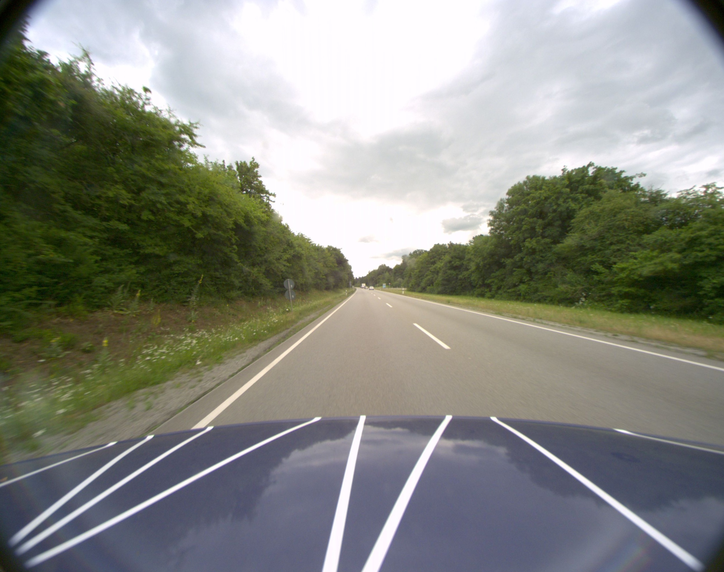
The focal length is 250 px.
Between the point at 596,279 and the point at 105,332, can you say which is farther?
the point at 596,279

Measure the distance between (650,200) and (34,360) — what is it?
30.9m

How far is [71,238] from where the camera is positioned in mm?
6809

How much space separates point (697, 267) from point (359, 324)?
16272mm

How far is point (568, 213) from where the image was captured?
23.2 meters

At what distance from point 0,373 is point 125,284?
431 centimetres

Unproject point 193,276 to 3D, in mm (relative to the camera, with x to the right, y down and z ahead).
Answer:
(-7596, -529, 11362)

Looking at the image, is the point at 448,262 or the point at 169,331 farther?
the point at 448,262

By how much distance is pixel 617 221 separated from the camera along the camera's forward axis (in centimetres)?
1799

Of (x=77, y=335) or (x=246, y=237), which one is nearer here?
(x=77, y=335)

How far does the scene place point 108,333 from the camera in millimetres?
7225

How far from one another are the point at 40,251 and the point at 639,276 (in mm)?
24712

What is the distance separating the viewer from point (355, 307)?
19.5 meters

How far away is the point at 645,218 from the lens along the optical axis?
16893 mm

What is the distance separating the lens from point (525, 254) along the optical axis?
86.3ft

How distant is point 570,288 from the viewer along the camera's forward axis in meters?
19.8

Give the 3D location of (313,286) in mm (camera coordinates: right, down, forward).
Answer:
(-7857, -358, 40224)

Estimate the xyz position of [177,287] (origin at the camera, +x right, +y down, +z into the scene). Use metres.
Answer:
(-8.02, -0.04, 10.97)

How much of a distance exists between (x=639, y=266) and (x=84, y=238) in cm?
2483

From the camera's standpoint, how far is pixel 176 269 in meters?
11.1

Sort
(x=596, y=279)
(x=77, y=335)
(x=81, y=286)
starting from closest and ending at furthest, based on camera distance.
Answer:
(x=77, y=335), (x=81, y=286), (x=596, y=279)

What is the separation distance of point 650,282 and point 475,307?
990 centimetres

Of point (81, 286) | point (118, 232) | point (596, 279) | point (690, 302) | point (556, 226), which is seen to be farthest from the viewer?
point (556, 226)
